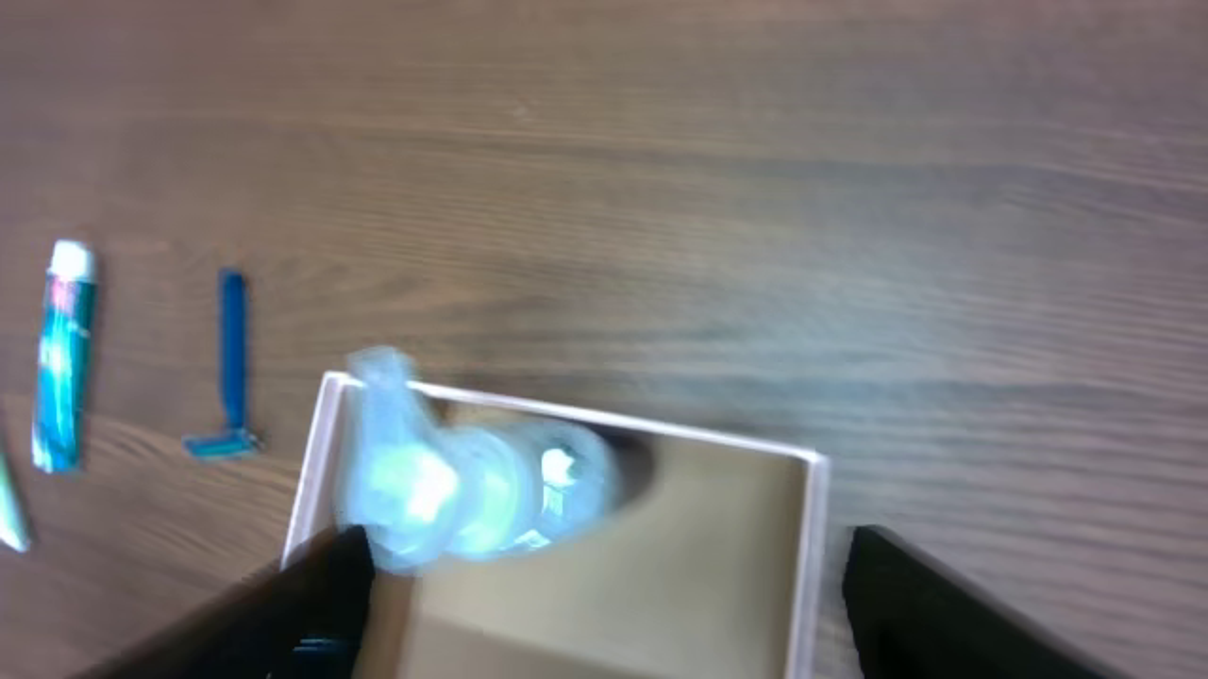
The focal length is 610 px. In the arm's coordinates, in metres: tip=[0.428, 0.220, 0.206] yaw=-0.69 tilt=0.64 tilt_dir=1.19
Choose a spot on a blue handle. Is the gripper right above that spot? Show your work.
Blue handle: at (233, 295)
Going straight down, the gripper lands at: (695, 485)
Error right in the picture ≈ -0.283 m
Error up in the picture ≈ 0.107 m
Picture right, in the arm's axes = (cos(yaw), sin(yaw)) = (cos(-0.69), sin(-0.69)) = (0.771, -0.637)
Picture up, in the arm's axes = (-sin(yaw), cos(yaw)) = (0.637, 0.771)
Move = error right × picture right + error up × picture up = -0.283 × (0.771, -0.637) + 0.107 × (0.637, 0.771) = (-0.150, 0.263) m
New position = tip + move = (0.428, 0.220) + (-0.150, 0.263) = (0.278, 0.483) m
Distance to move = √((-0.150)² + 0.263²) = 0.303 m
Lined up (within 0.02 m)? 0.303 ≥ 0.02, so no
